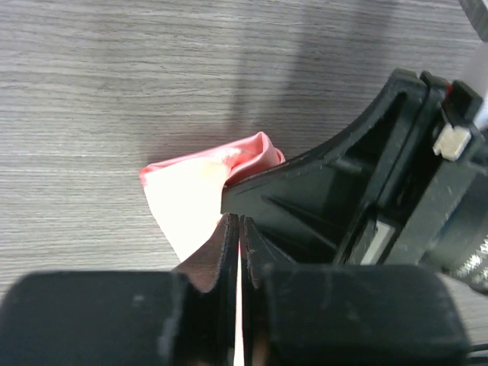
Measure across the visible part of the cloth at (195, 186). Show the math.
Physical size ~ 8.8 cm
Endpoints: (156, 220), (260, 132)
Size in the image = sqrt((260 - 156)**2 + (220 - 132)**2) = 136 px
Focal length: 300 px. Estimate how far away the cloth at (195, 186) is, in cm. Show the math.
Distance from the camera = focal length * physical size / size in the image = 300 * 8.8 / 136 = 19.4 cm
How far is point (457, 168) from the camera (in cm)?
9.4
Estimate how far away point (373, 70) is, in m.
0.183
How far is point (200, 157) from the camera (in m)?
0.176
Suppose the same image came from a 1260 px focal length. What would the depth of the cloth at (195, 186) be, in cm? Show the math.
Distance from the camera = focal length * physical size / size in the image = 1260 * 8.8 / 136 = 81.5 cm
